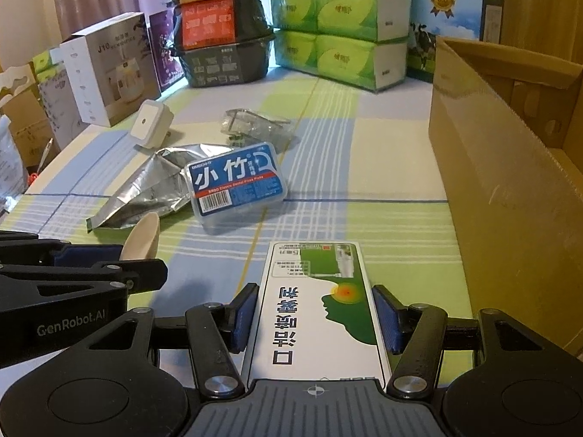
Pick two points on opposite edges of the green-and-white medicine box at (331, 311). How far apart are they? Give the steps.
True size ≈ 4.6 cm
Edges: (259, 309), (377, 313)
Size in the image = √((377 - 259)² + (313 - 309)²) = 118 px
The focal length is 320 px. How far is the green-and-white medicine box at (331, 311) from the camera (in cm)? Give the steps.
Distance = focal length · true size / size in the image = 320 · 4.6 / 118 = 12.5 cm
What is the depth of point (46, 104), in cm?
78.5
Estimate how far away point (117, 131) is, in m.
0.461
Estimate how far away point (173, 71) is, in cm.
59.4
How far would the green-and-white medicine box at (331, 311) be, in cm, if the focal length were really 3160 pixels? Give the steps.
Distance = focal length · true size / size in the image = 3160 · 4.6 / 118 = 123.2 cm
